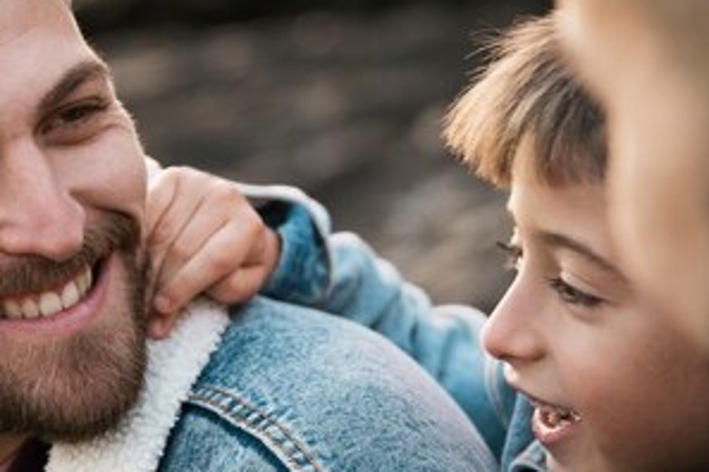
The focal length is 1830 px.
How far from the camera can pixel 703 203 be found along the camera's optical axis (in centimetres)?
121

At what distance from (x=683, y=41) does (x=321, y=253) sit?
1.41 metres

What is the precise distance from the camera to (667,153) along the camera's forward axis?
1229 mm

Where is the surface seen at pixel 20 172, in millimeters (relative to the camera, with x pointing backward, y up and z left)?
(-2185, 77, 402)

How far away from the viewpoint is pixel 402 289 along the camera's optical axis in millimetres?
2761

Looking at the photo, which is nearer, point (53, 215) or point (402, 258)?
point (53, 215)

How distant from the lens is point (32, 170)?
2.19 meters

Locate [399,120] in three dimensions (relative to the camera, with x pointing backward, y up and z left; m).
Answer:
(-6.87, 0.43, -0.17)

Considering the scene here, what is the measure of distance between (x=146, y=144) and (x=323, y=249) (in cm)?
456

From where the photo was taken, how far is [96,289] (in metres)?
2.24

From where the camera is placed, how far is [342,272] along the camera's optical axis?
2643 mm

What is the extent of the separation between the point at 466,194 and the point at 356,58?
2.04m

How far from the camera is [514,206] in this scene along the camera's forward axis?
2.24 m

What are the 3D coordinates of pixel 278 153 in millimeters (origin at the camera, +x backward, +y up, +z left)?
(-6774, 304, 283)

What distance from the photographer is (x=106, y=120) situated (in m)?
2.31

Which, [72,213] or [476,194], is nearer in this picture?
[72,213]

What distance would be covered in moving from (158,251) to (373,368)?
341 mm

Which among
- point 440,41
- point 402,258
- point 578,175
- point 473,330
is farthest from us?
point 440,41

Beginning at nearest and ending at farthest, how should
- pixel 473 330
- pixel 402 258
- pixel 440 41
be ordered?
pixel 473 330 < pixel 402 258 < pixel 440 41

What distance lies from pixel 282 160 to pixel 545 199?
4541mm

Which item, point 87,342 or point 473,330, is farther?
point 473,330

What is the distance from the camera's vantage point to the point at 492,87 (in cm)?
232

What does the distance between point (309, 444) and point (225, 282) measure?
327 millimetres
